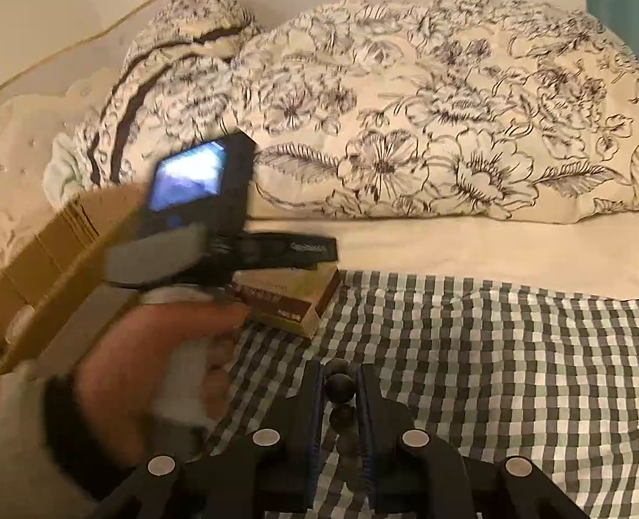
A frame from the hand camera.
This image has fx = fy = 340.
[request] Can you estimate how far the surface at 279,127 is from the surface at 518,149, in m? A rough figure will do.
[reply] about 0.29 m
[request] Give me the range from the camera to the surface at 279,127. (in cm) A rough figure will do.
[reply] about 41 cm
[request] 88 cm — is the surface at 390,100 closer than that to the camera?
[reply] yes
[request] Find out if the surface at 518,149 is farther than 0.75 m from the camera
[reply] no
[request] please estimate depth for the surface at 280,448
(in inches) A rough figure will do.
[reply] about 3 in
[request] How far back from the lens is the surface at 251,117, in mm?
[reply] about 427 mm
